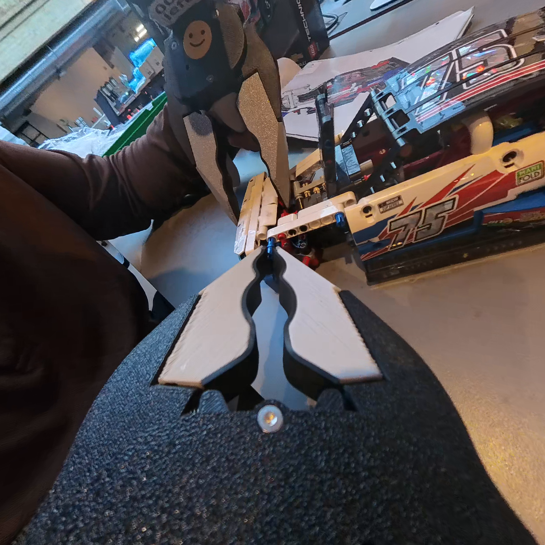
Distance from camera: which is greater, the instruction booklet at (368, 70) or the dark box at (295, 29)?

The dark box.

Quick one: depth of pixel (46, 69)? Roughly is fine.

4117 mm.

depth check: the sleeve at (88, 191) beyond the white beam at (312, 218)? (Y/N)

Y.

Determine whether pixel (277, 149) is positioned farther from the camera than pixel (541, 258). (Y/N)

Y.

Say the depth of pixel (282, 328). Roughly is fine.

177 mm.

